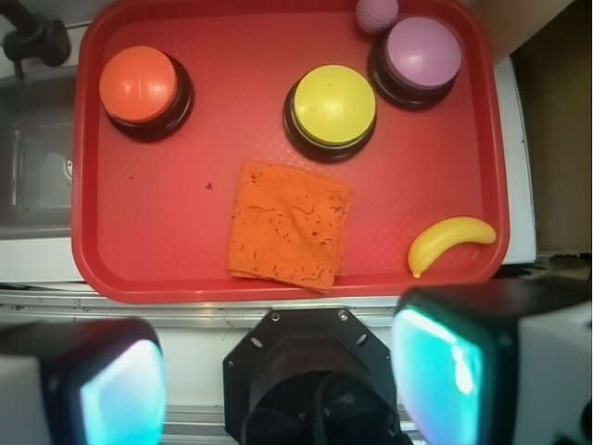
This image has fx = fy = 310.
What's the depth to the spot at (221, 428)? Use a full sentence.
The spot at (221, 428) lies at roughly 278 mm from the camera.

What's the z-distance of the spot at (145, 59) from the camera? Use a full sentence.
The depth of the spot at (145, 59) is 255 mm.

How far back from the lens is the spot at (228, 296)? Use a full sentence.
Relative to the camera, the spot at (228, 296) sits at a depth of 272 mm.

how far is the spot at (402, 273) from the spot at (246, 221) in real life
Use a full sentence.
The spot at (246, 221) and the spot at (402, 273) sit about 155 mm from each other.

